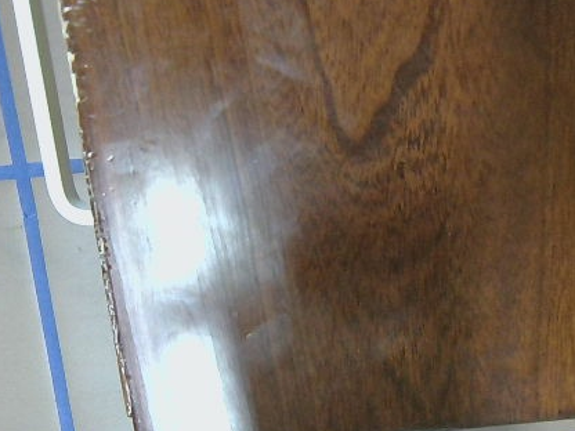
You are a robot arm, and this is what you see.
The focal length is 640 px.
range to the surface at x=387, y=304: 24.5 centimetres
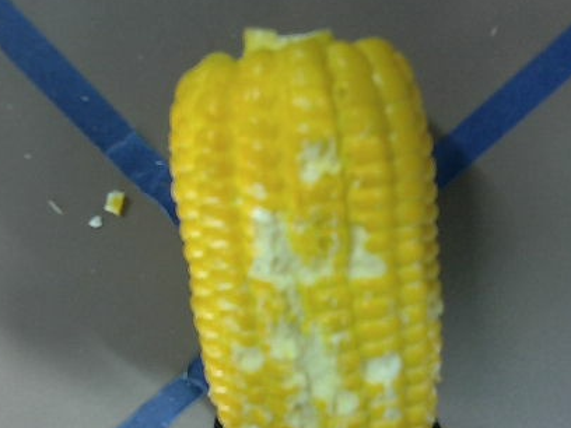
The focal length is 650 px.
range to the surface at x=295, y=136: 11.2 centimetres
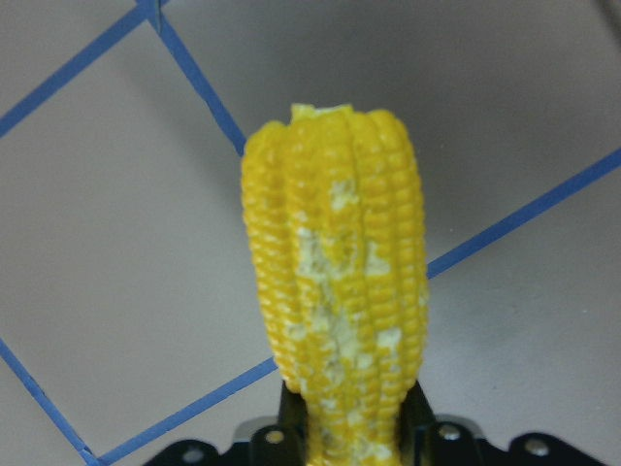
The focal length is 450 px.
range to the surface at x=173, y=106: 30.5 centimetres
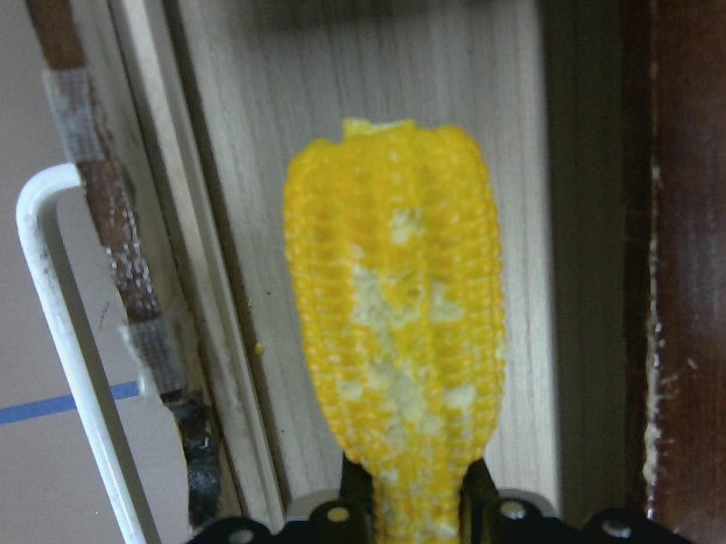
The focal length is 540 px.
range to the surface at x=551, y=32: 20.6 centimetres
